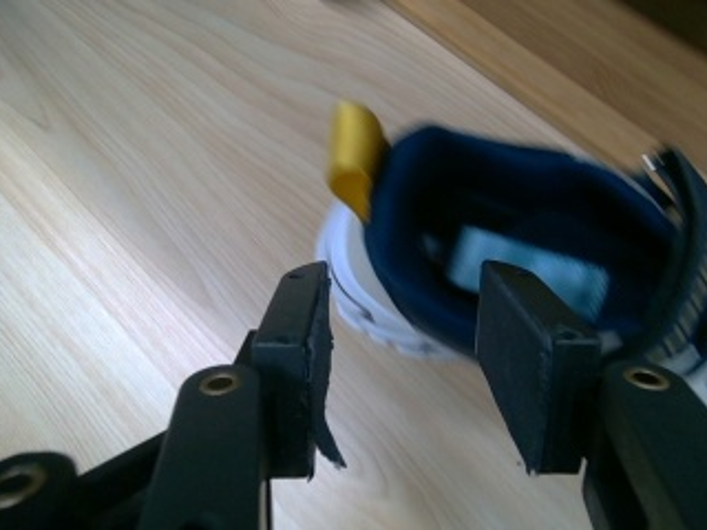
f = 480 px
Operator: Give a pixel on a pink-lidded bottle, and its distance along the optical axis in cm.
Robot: not found
